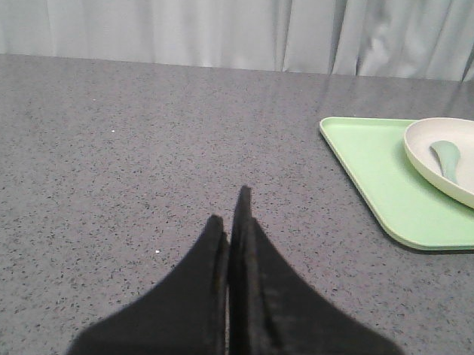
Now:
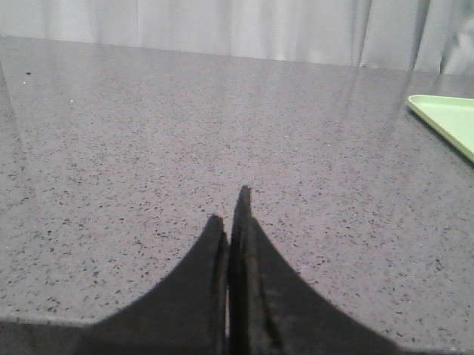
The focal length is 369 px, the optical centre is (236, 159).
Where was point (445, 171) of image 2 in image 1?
[340, 214]
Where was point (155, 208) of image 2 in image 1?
[68, 304]
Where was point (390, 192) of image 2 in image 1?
[290, 249]
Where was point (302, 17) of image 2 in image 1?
[225, 24]
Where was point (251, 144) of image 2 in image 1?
[168, 198]
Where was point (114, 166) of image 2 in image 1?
[26, 249]
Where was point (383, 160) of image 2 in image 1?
[288, 207]
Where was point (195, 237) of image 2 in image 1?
hidden
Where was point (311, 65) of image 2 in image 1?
[236, 72]
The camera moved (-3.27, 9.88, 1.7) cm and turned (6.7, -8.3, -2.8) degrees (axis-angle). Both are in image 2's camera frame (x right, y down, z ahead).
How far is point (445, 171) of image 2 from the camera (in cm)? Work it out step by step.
Match in image 1: (340, 214)
Lens distortion: small
Without the rotation = (340, 214) rotated by (-6.7, 8.3, 2.8) degrees = (400, 270)
Disparity in y = 270 - 171 = 99 px
Pixels from centre = 270 - 159 = 111 px
Depth = (focal length * move down - pixels from centre * move ahead) / disparity = (369 * 9.88 - 111 * 1.7) / 99 = (3645.72 - 188.7) / 99 = 3457.02 / 99 = 34.9 cm
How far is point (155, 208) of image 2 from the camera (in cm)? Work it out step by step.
Match in image 1: (68, 304)
Lens distortion: small
Without the rotation = (68, 304) rotated by (-6.7, 8.3, 2.8) degrees = (114, 339)
Disparity in y = 339 - 208 = 131 px
Pixels from centre = 339 - 159 = 180 px
Depth = (focal length * move down - pixels from centre * move ahead) / disparity = (369 * 9.88 - 180 * 1.7) / 131 = (3645.72 - 306) / 131 = 3339.72 / 131 = 25.5 cm
